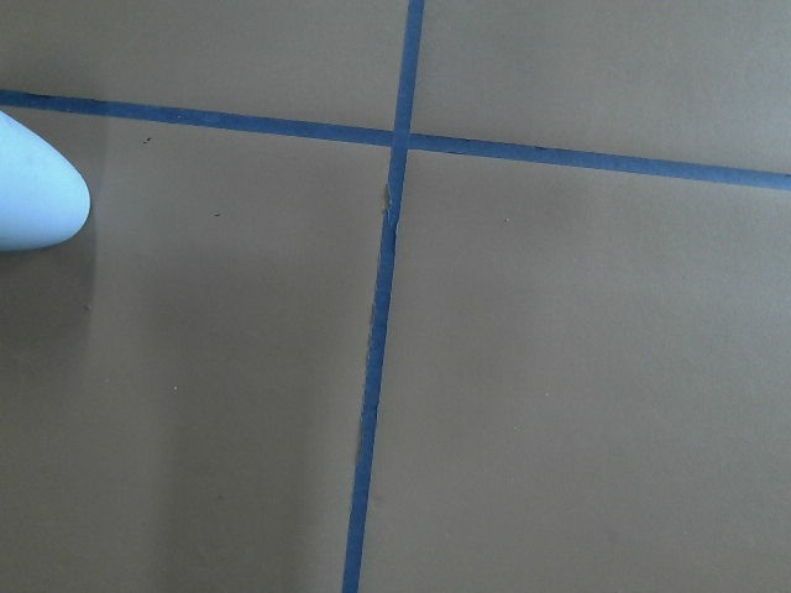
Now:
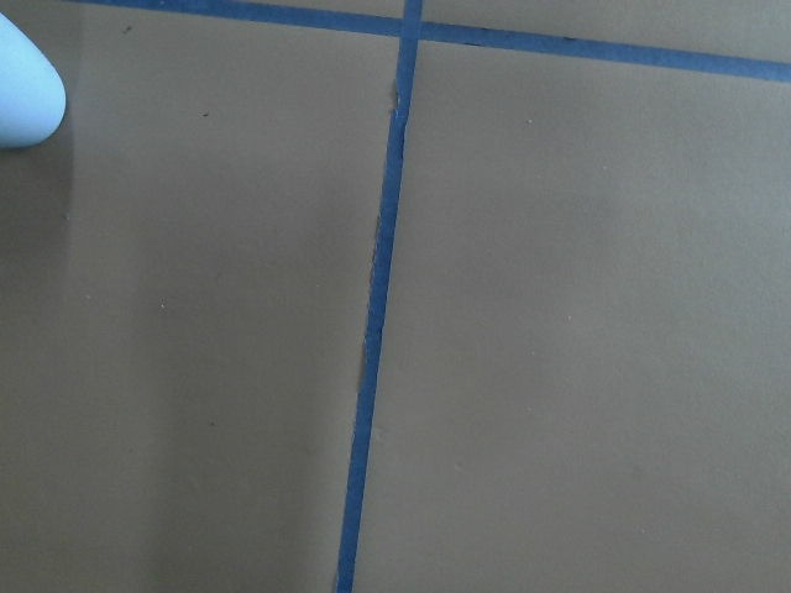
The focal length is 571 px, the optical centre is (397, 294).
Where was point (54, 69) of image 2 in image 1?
[80, 176]
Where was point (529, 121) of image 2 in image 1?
[507, 220]
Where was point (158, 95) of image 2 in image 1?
[174, 198]
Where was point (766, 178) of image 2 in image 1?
[718, 268]
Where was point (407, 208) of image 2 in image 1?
[399, 297]
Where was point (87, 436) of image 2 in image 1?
[103, 510]
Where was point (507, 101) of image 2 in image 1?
[487, 202]
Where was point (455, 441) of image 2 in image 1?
[445, 510]
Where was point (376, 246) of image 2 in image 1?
[371, 331]
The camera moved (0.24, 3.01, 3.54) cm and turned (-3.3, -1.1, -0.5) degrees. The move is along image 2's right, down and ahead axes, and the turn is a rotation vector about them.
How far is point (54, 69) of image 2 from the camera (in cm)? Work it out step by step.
In image 1: (80, 176)
Lens distortion: small
Corrected for the turn = (80, 176) rotated by (3.3, 1.1, 0.5) degrees = (91, 140)
Disparity in y = 140 − 69 = 71 px
Pixels from centre = 140 − 294 = -154 px
Depth = (focal length × move down − pixels from centre × move ahead) ÷ disparity = (571 × 3.01 − (-154) × 3.54) ÷ 71 = (1718.71 − (-545.16)) ÷ 71 = 2263.87 ÷ 71 = 31.9 cm
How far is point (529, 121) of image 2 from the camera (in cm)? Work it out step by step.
In image 1: (507, 220)
Lens distortion: small
Corrected for the turn = (507, 220) rotated by (3.3, 1.1, 0.5) degrees = (520, 187)
Disparity in y = 187 − 121 = 66 px
Pixels from centre = 187 − 294 = -107 px
Depth = (focal length × move down − pixels from centre × move ahead) ÷ disparity = (571 × 3.01 − (-107) × 3.54) ÷ 66 = (1718.71 − (-378.78)) ÷ 66 = 2097.49 ÷ 66 = 31.8 cm
